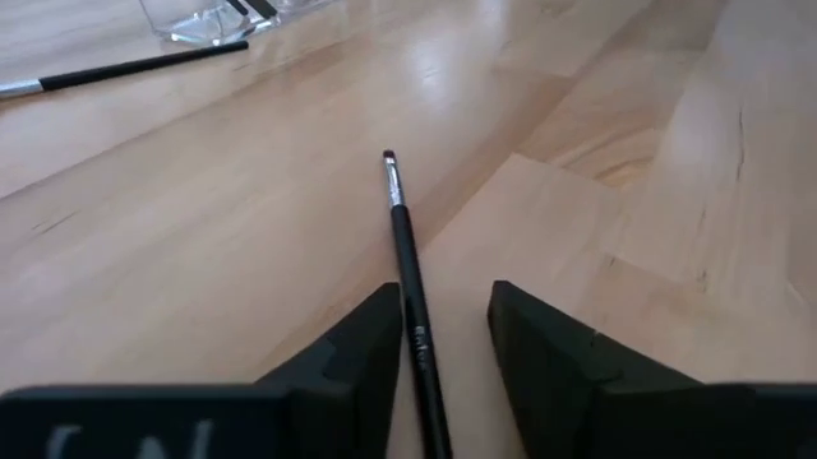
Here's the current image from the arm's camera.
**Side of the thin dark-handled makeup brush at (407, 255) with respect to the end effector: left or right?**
Left

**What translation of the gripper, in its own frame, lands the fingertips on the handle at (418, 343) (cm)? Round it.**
1 centimeter left, 0 centimeters down, 1 centimeter back

